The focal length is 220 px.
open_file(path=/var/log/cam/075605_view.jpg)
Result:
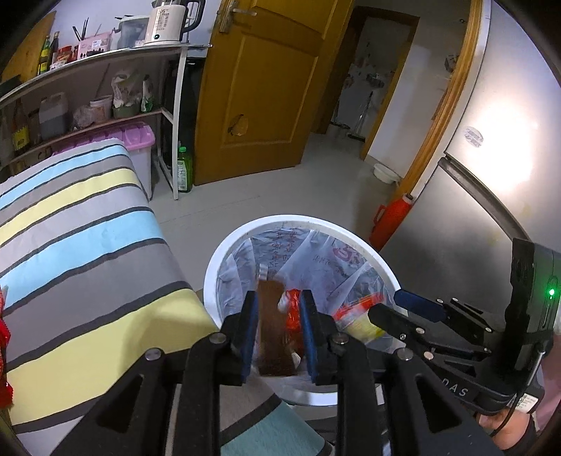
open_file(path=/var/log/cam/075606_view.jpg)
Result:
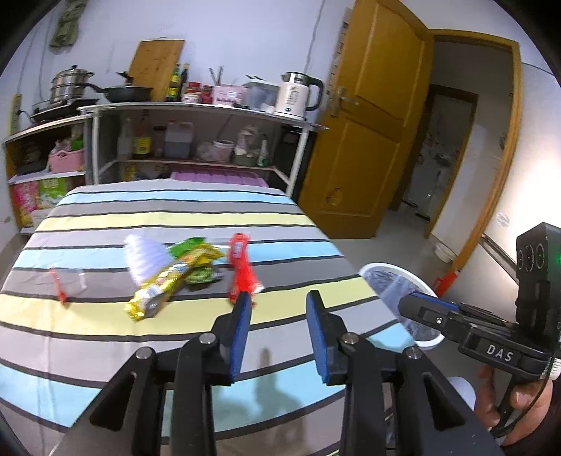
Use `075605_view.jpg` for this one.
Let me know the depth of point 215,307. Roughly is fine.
181 millimetres.
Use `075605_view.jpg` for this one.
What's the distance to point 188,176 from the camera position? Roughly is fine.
970 millimetres.
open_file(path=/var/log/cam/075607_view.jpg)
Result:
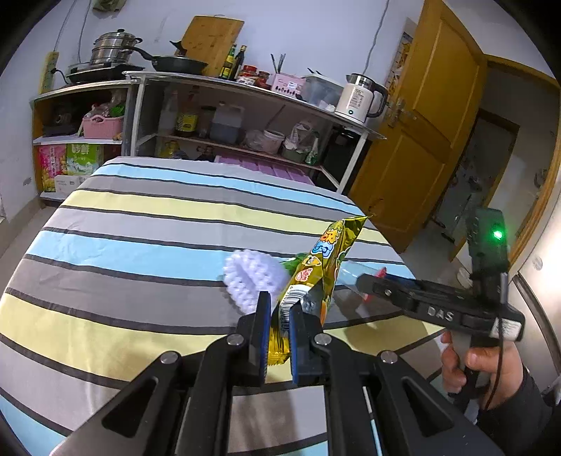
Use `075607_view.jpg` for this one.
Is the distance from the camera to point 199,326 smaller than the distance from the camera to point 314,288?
No.
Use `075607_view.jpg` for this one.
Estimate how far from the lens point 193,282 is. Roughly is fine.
191 millimetres.
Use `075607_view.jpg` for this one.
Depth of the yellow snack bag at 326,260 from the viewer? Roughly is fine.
129 millimetres.
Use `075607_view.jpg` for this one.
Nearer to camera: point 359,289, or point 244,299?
Point 244,299.
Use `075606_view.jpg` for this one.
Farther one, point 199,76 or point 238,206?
Point 199,76.
